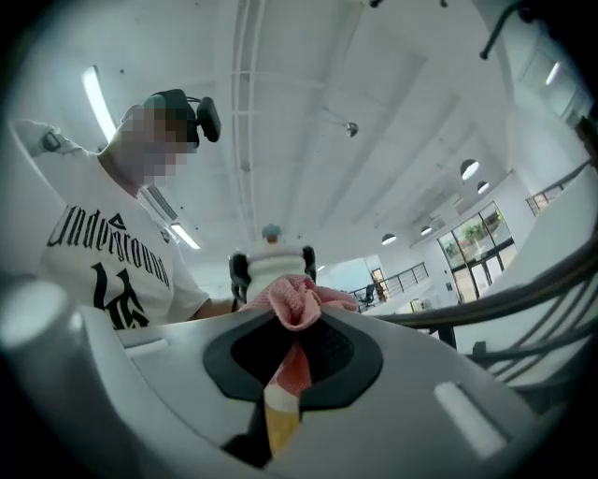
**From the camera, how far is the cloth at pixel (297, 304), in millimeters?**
around 92 millimeters

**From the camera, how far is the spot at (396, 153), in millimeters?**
around 2703 millimeters

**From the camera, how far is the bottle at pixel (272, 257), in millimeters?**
around 133 millimeters

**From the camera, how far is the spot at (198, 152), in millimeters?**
around 1815 millimeters

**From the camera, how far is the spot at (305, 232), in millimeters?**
around 4792 millimeters

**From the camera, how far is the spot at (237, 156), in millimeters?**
around 2013 millimeters

